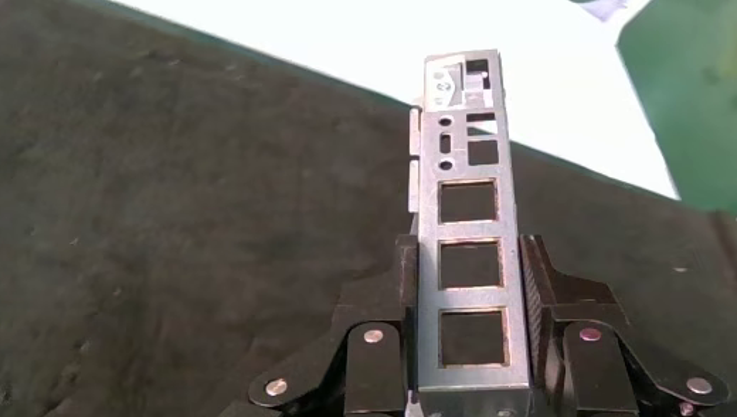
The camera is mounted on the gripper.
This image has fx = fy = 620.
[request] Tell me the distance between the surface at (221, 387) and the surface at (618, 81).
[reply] roughly 62.1 centimeters
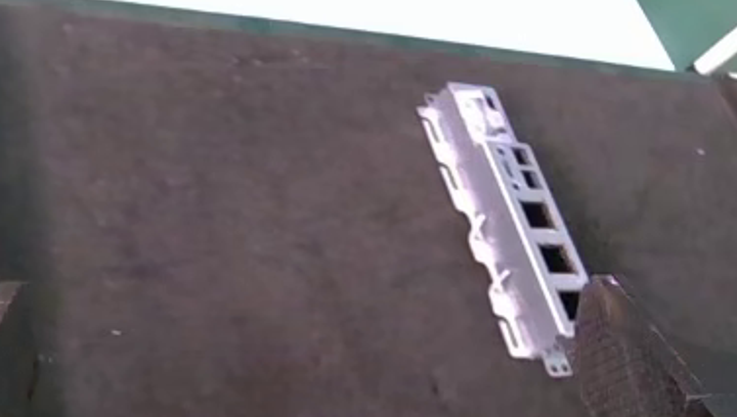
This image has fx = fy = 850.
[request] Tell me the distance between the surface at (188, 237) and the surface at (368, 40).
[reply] roughly 15.6 centimeters
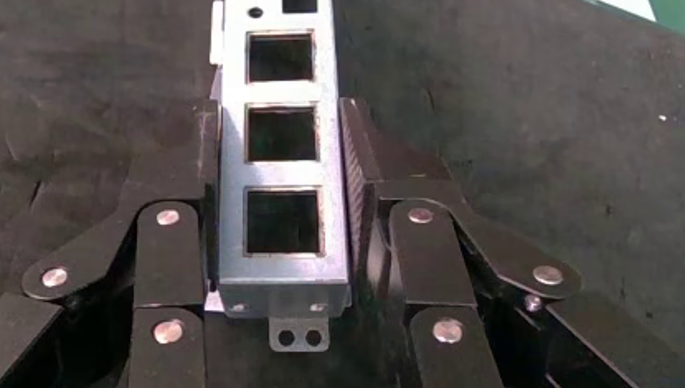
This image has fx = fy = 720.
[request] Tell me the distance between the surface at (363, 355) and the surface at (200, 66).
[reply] roughly 8.4 centimeters
